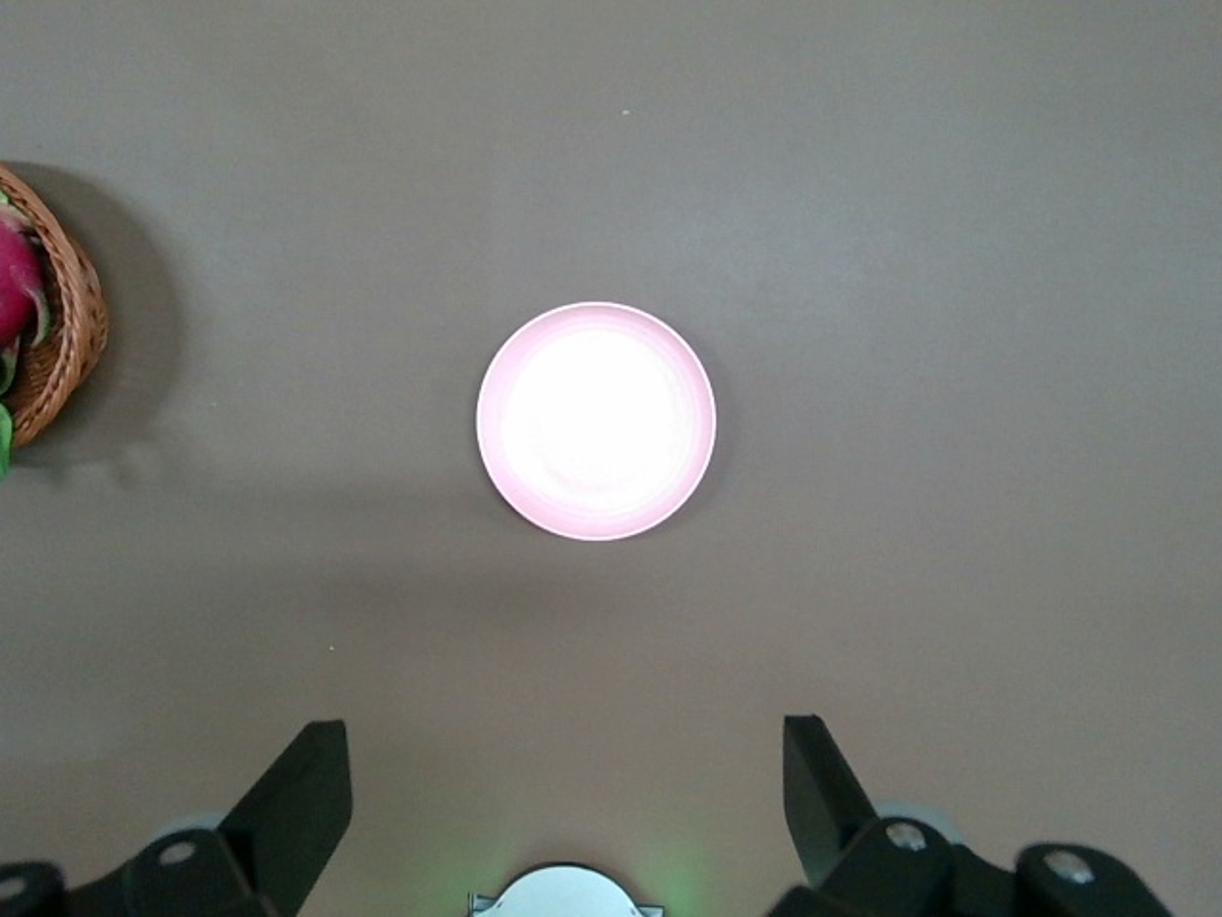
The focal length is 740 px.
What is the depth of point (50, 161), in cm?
60.1
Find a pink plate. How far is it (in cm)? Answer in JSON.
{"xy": [596, 415], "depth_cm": 61.9}
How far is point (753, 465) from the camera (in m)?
0.631
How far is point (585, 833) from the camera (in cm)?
68.6
